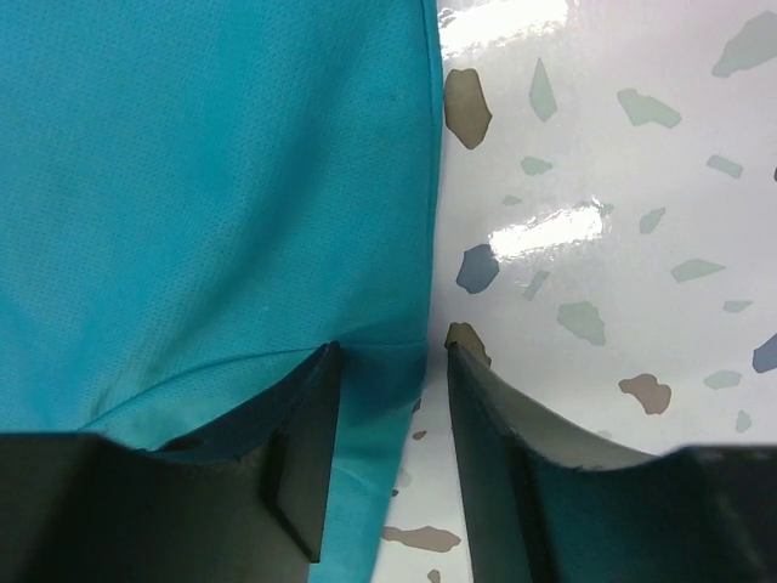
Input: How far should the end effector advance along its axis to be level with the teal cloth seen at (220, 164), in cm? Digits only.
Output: 2.9
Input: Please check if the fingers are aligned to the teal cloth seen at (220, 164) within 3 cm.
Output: No
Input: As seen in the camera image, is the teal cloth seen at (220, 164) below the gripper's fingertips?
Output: No
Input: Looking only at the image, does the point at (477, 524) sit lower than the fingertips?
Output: Yes
